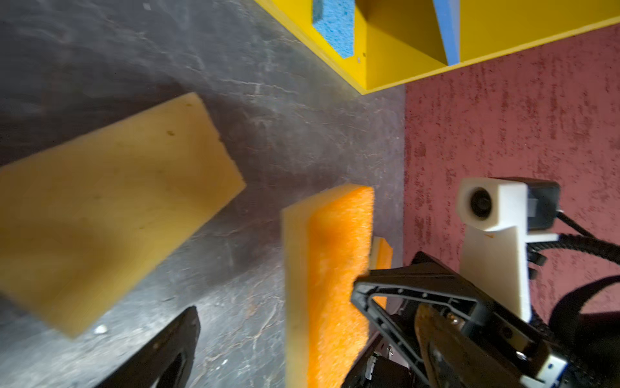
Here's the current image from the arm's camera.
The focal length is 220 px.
If the image is rotated 180 degrees, which side of the smooth pale yellow foam block at pixel x=106, y=199 does the sponge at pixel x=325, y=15 end up on: right or left?
left
Which side edge of the image does the sponge manage to be nearer to than the smooth pale yellow foam block at pixel x=106, y=199, right or left?
right
Suppose the image is a map with north at the top. Is the sponge north of the smooth pale yellow foam block at pixel x=106, y=199?
yes
Would an on-camera flash light the smooth pale yellow foam block at pixel x=106, y=199 more strongly than the sponge?
yes
